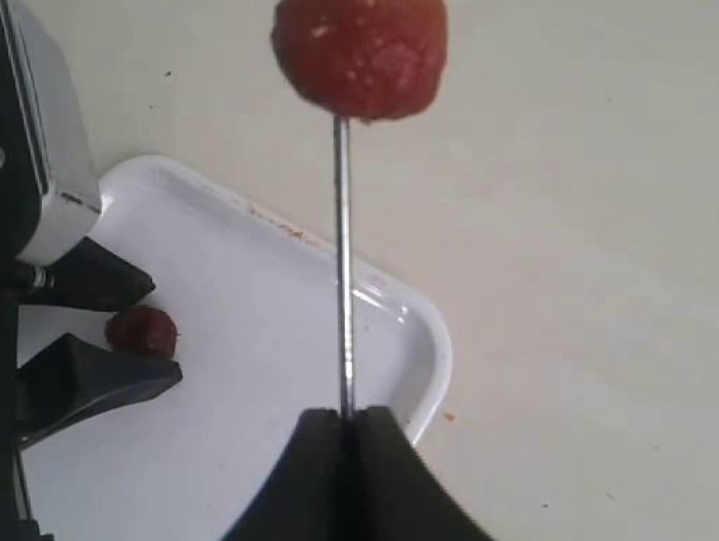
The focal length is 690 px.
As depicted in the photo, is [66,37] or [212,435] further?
[66,37]

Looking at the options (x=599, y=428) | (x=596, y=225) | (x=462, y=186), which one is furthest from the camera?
(x=462, y=186)

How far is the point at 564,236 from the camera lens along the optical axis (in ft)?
0.88

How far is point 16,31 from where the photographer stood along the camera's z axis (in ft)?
0.51

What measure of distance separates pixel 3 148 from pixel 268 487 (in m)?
0.11

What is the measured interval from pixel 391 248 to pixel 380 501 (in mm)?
204

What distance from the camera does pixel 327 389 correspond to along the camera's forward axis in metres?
0.27

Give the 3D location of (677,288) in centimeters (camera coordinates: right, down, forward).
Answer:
(11.3, 0.6, 25.0)

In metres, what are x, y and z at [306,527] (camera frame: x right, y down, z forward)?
(-0.006, 0.030, 0.080)

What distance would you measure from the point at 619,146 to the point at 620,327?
7.4 cm

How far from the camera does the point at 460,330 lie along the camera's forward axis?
0.873 ft

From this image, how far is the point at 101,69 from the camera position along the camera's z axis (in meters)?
0.38

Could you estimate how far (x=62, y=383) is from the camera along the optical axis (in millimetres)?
221

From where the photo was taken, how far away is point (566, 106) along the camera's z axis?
28.8 cm

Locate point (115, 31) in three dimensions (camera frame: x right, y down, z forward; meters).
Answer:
(-0.137, -0.134, 0.383)

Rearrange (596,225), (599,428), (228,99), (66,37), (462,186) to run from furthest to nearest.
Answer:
1. (66,37)
2. (228,99)
3. (462,186)
4. (596,225)
5. (599,428)

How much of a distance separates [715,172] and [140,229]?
0.800 ft

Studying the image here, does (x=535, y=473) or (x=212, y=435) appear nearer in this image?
(x=535, y=473)

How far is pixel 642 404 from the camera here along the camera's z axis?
9.44 inches

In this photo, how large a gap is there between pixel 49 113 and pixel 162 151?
0.601 feet

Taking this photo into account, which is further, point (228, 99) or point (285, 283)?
point (228, 99)

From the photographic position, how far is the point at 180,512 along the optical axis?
26.8cm

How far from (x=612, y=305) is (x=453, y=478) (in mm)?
85
